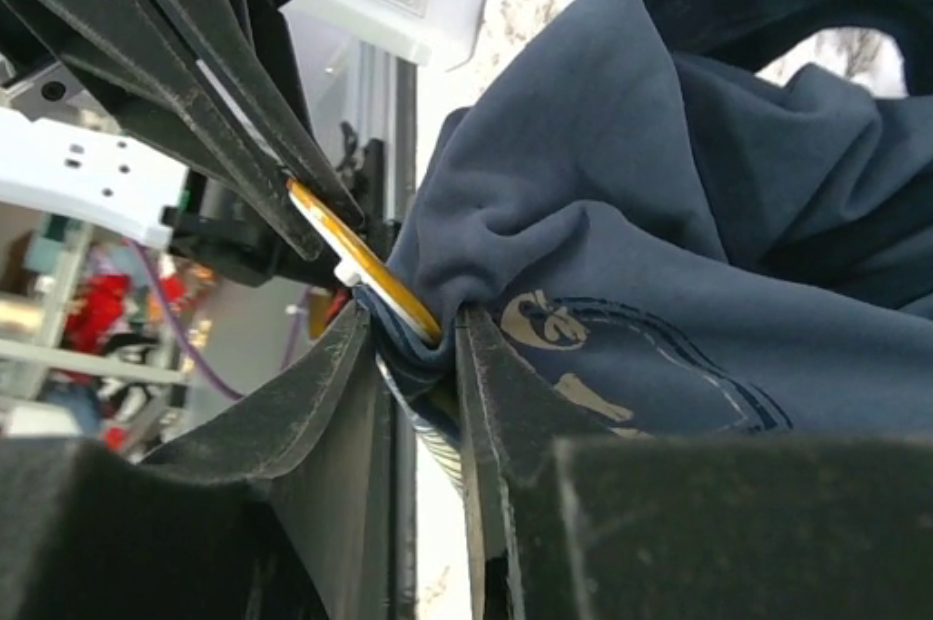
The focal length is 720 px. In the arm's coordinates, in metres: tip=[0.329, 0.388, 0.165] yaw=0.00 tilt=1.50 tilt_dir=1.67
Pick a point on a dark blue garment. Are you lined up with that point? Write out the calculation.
Dark blue garment: at (714, 251)
Where the gripper would land if it went straight down: (825, 430)
Error right in the picture ≈ 0.036 m, ignoring height (the point only appears left of the landing spot because of the viewpoint)
Error up in the picture ≈ 0.016 m
Picture right, in the arm's axes = (cos(yaw), sin(yaw)) = (cos(0.00), sin(0.00)) = (1.000, 0.000)
Picture up, in the arm's axes = (-sin(yaw), cos(yaw)) = (0.000, 1.000)
Move = error right × picture right + error up × picture up = 0.036 × (1.000, 0.000) + 0.016 × (0.000, 1.000) = (0.036, 0.016) m
Goal = tip + move = (0.329, 0.388) + (0.036, 0.016) = (0.365, 0.404) m
Distance to move = √(0.036² + 0.016²) = 0.039 m
Lined up (within 0.02 m)? 0.039 ≥ 0.02, so no
